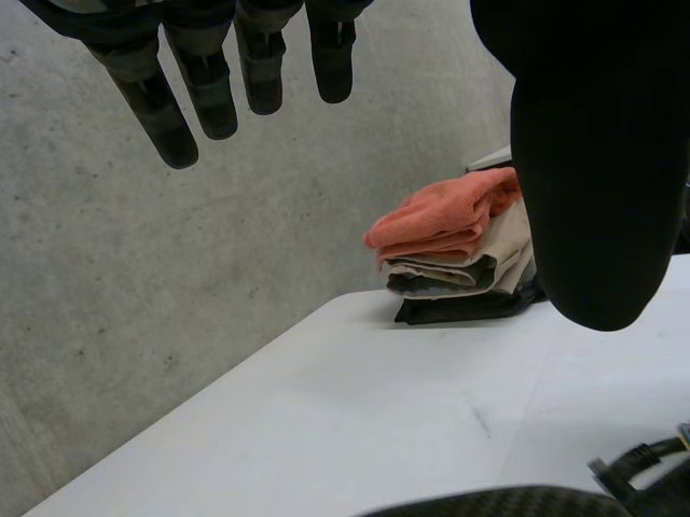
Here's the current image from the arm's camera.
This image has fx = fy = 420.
How far away does the garment at [444, 218] sit from the point where this was shot? A rough figure will do.
=> ~57 cm.
Measure longest side of the garment at [444, 218]. A rough figure will do.
=> ~23 cm.
